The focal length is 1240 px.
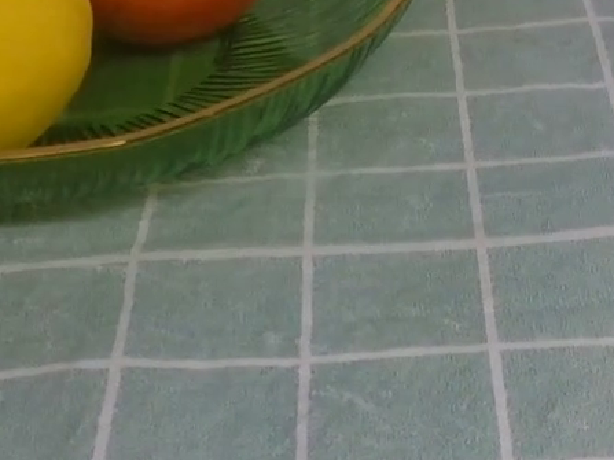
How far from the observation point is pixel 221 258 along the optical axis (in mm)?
348

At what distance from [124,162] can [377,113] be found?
94 millimetres

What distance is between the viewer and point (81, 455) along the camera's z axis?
29.6 centimetres

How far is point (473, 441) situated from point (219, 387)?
6.6 cm

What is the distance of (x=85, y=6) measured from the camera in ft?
1.269

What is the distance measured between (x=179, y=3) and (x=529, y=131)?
12.0 cm

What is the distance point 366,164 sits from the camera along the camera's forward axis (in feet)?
1.237

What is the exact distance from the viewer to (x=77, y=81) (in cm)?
38.2

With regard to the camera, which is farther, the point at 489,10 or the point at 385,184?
the point at 489,10

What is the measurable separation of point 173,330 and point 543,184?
0.116 meters

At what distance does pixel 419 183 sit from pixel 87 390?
0.384 ft

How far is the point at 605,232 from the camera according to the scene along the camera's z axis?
1.112 feet

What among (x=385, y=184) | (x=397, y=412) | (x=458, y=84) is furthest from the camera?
(x=458, y=84)

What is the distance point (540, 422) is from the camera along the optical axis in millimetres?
289

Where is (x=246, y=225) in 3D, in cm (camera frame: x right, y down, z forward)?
(-1.7, -0.1, 35.8)

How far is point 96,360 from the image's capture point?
0.320m

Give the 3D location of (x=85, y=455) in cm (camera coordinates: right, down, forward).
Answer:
(-5.2, 5.3, 29.5)

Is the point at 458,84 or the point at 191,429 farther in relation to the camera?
the point at 458,84

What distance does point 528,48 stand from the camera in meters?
0.420

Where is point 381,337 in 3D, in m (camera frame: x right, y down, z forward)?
(0.019, 0.027, 0.317)

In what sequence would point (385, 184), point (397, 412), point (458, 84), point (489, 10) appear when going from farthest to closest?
point (489, 10), point (458, 84), point (385, 184), point (397, 412)
